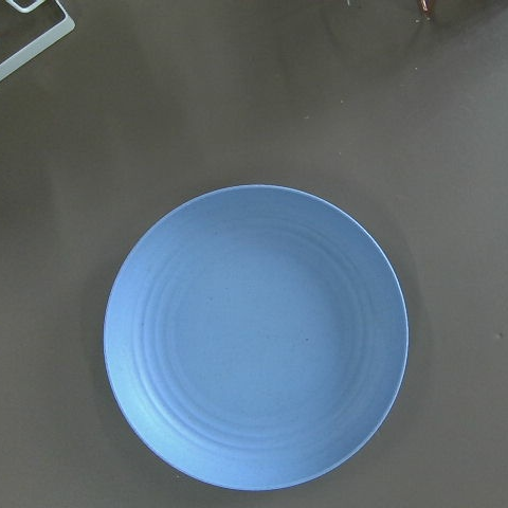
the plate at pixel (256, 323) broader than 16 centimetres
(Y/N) Y
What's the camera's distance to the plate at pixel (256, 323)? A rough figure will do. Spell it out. Thirty-nine centimetres
